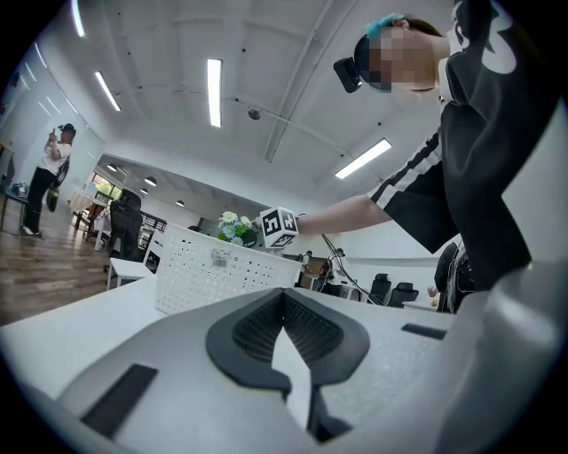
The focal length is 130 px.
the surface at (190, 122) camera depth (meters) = 2.63
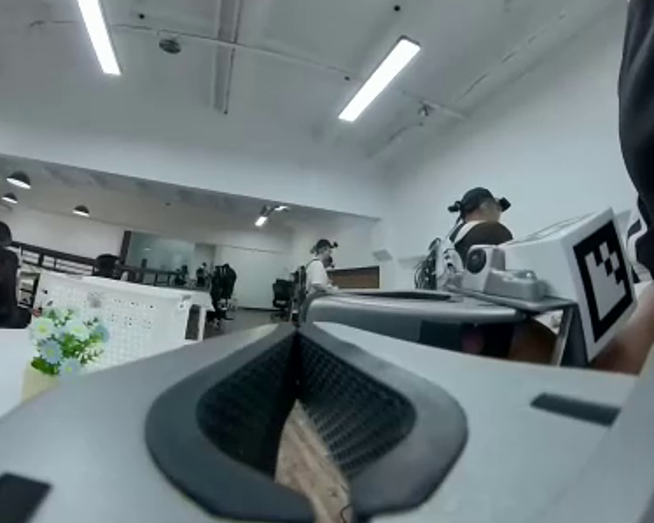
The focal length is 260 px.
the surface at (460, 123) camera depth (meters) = 2.85
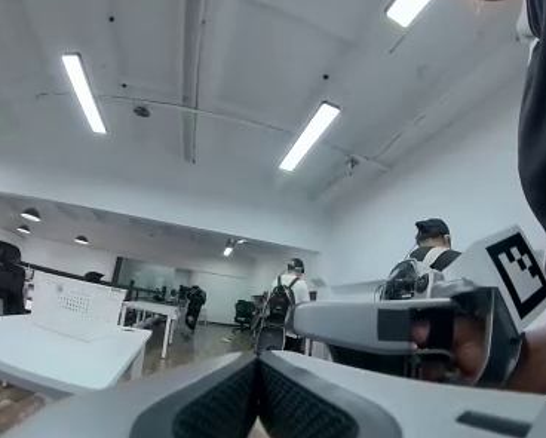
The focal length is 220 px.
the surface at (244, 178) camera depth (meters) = 4.19
